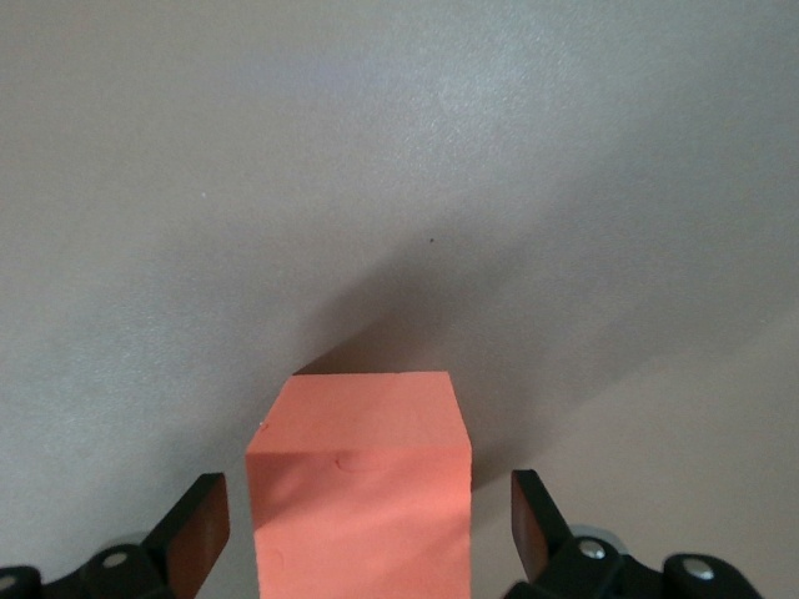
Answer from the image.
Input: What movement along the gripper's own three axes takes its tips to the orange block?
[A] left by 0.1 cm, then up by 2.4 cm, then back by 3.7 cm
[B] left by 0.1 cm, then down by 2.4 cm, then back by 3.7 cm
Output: [A] left by 0.1 cm, then up by 2.4 cm, then back by 3.7 cm
